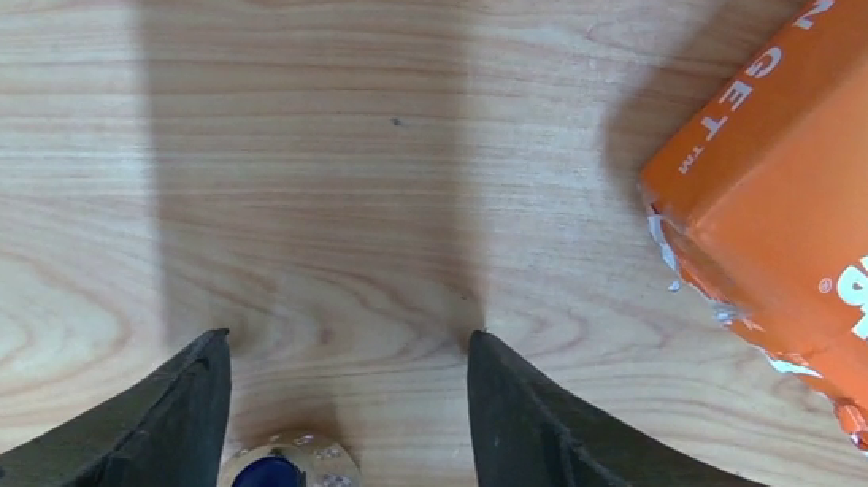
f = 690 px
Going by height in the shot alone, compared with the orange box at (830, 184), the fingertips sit lower.
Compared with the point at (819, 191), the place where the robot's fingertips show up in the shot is lower.
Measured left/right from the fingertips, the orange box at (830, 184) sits 7.7 cm right.
